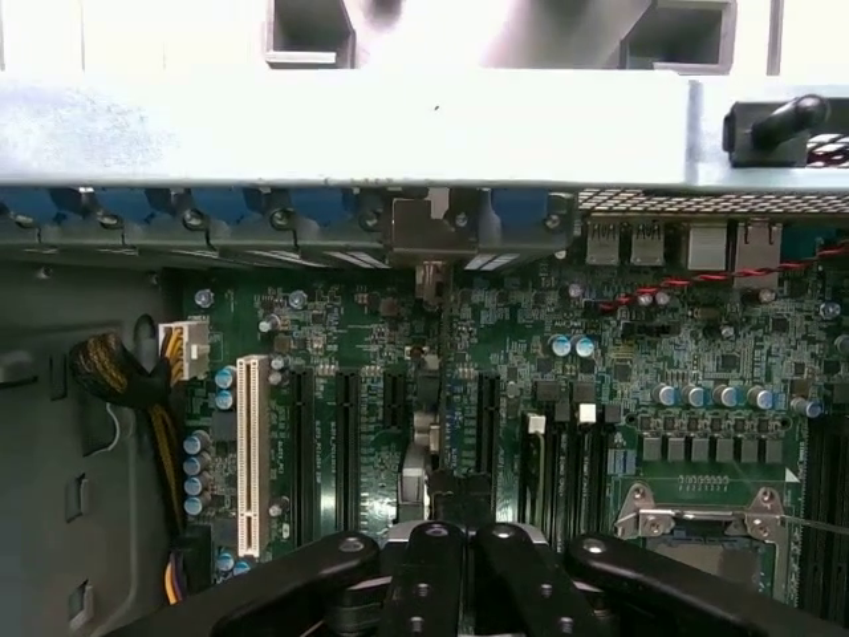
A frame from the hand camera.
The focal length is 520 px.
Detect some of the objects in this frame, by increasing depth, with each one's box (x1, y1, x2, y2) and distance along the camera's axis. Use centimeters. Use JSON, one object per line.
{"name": "black plastic latch", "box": [723, 94, 830, 167], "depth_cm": 7.5}
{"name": "white power connector", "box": [158, 320, 211, 381], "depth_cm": 21.3}
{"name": "blue capacitor", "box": [549, 334, 572, 357], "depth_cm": 22.0}
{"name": "beige expansion slot", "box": [236, 356, 271, 557], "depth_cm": 22.0}
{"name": "blue capacitor", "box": [572, 336, 596, 358], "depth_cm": 22.1}
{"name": "black memory slot", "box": [475, 373, 500, 492], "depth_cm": 22.3}
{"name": "black memory slot", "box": [383, 370, 407, 430], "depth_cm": 22.4}
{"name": "black memory slot", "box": [581, 423, 610, 532], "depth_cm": 22.5}
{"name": "black memory slot", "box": [336, 370, 361, 531], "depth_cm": 22.6}
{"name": "green computer motherboard", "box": [184, 257, 841, 602], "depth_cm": 22.6}
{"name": "blue capacitor", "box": [214, 365, 236, 390], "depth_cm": 22.7}
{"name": "blue capacitor", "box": [215, 390, 235, 410], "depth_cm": 22.7}
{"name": "black memory slot", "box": [562, 422, 585, 541], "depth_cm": 22.7}
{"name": "black memory slot", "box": [799, 415, 849, 626], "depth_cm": 22.7}
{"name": "black memory slot", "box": [291, 369, 317, 547], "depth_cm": 22.8}
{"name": "blue capacitor", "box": [183, 430, 211, 455], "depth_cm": 22.8}
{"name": "blue capacitor", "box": [183, 453, 211, 476], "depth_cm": 22.9}
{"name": "blue capacitor", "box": [183, 496, 206, 516], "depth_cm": 22.9}
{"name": "blue capacitor", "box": [215, 552, 236, 573], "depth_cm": 23.0}

